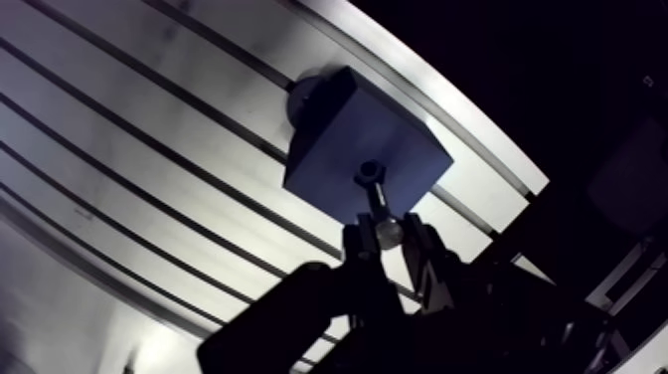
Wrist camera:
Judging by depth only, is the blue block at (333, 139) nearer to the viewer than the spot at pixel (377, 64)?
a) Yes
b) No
a)

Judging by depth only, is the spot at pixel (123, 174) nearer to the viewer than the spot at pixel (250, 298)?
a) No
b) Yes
b)

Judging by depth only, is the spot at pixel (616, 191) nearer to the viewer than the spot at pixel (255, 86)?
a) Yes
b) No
b)

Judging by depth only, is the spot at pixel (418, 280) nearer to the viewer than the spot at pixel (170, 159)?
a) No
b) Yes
b)

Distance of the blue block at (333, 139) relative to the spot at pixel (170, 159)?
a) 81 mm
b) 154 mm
b)

